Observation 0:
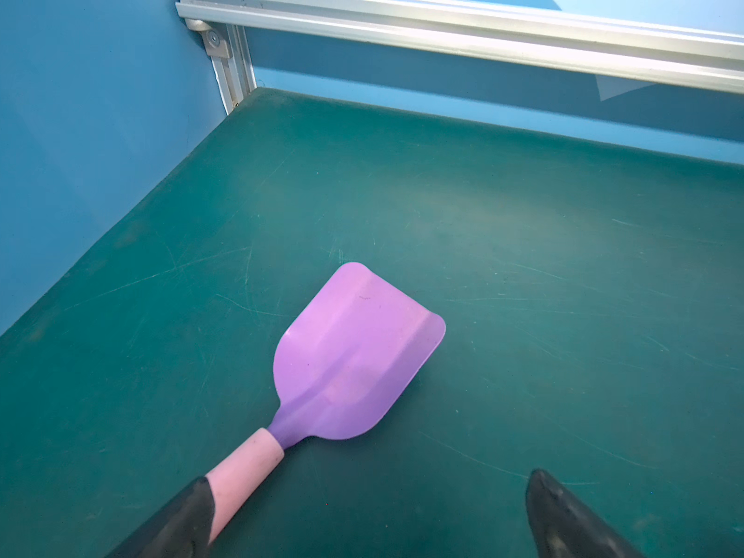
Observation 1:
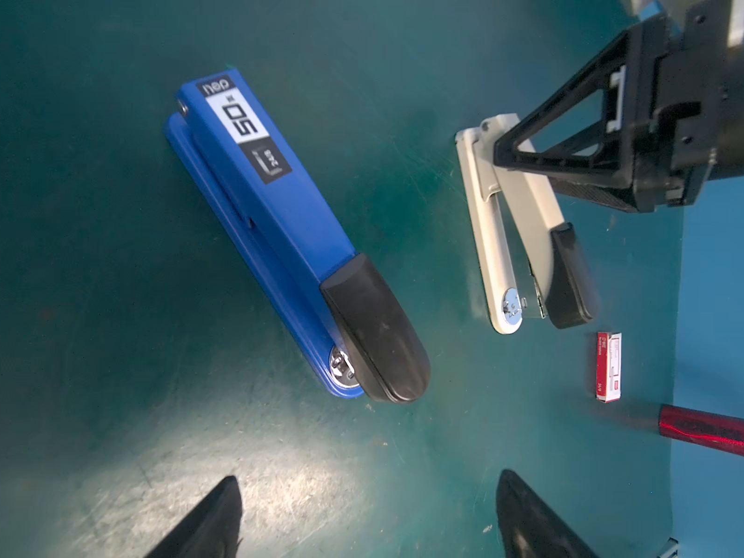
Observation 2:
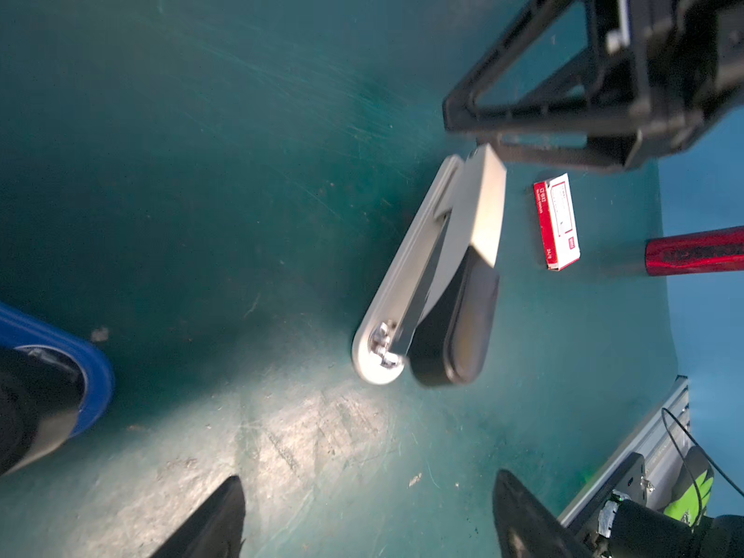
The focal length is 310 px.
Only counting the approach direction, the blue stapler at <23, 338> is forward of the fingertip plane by 33mm.
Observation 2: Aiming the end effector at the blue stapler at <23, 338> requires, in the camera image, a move up.
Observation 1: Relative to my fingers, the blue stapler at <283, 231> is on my left.
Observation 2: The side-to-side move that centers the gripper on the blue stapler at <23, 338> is 118mm to the left.
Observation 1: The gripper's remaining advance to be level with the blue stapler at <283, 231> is 56mm.
